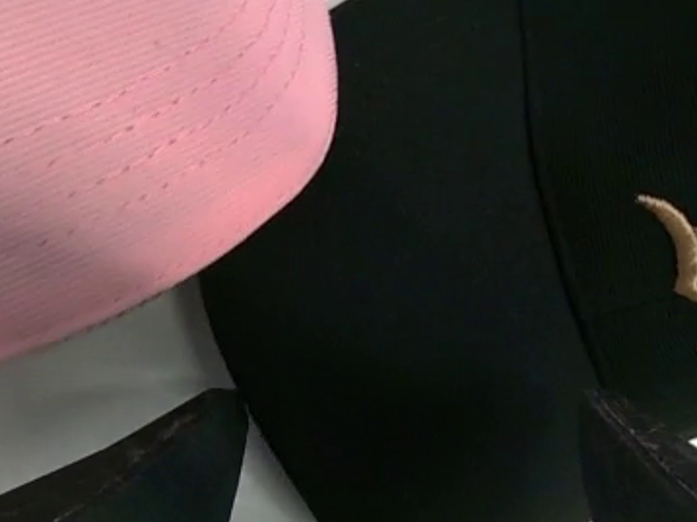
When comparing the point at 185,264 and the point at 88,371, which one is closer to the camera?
the point at 185,264

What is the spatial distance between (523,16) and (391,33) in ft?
0.09

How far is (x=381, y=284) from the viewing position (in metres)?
0.15

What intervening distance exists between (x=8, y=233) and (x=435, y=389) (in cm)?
8.6

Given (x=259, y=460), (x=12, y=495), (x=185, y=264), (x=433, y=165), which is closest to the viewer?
(x=12, y=495)

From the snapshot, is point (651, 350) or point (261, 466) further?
point (261, 466)

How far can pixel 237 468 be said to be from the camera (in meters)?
0.15

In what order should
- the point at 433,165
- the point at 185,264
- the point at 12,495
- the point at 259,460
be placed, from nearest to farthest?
the point at 12,495, the point at 185,264, the point at 433,165, the point at 259,460

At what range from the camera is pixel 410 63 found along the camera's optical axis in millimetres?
155

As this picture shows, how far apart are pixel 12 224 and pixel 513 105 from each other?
95 mm

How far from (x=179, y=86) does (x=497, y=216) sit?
0.225 ft

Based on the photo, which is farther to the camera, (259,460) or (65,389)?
(259,460)

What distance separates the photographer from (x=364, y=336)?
152 mm

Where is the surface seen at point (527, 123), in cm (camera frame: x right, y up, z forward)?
(3.6, 2.8, 15.3)

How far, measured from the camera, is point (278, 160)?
125mm

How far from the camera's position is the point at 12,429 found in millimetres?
150

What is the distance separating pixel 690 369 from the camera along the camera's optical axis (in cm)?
15.7

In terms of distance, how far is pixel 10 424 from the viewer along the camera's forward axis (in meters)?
0.15

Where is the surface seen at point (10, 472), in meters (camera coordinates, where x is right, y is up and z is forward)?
(-0.064, -0.041, 0.150)

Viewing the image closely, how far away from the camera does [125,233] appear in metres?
0.11

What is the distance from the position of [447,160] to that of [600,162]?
0.03 m

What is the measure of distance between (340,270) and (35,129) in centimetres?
6.2

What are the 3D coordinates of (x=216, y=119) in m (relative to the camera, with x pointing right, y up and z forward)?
(-0.019, 0.021, 0.118)
